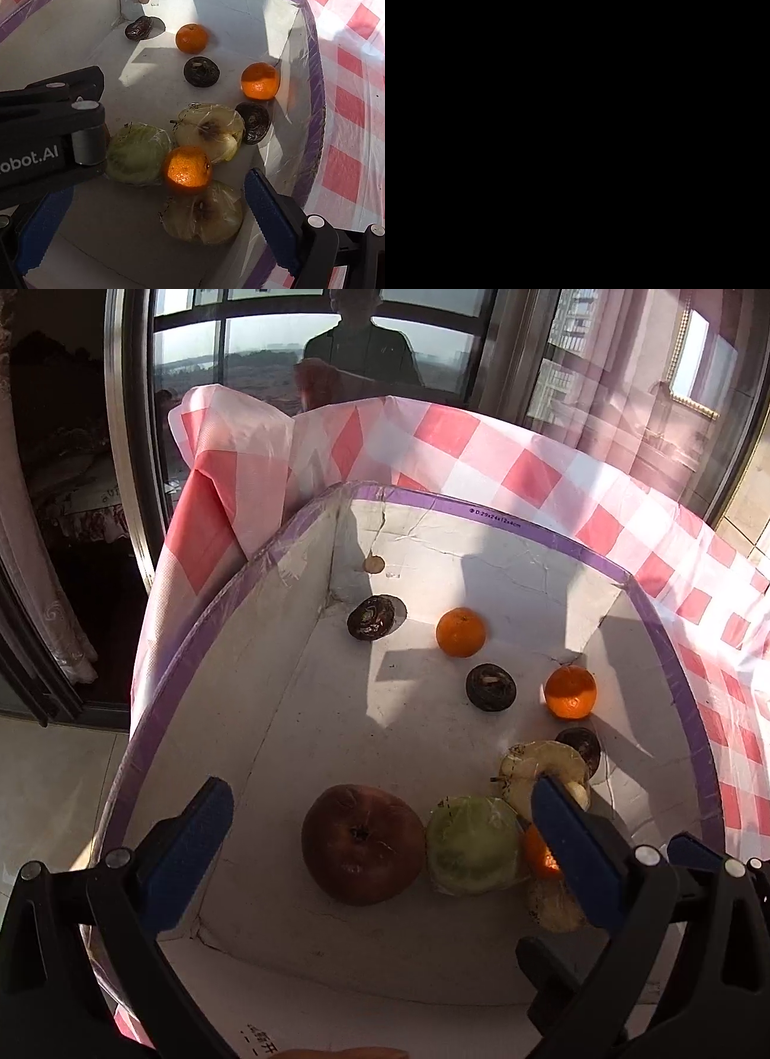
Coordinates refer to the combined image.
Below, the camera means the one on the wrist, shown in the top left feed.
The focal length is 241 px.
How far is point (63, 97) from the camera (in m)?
0.075
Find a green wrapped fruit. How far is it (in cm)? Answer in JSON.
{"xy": [138, 153], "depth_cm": 19.6}
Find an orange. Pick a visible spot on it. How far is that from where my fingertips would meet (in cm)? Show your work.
Where the fingertips would meet: pixel (161, 176), depth ≈ 12.9 cm
Orange: pixel (187, 170), depth ≈ 16.8 cm
Ahead = object depth − fingertip depth = 16.8 − 12.9 = 3.9 cm
Right of the fingertips ≈ 1.9 cm
Down from the fingertips ≈ 0.7 cm
Total distance = √(ahead² + right² + down²) = √(3.9² + 1.9² + 0.7²) = 4.4 cm
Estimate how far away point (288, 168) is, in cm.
13.2
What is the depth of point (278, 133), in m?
0.190
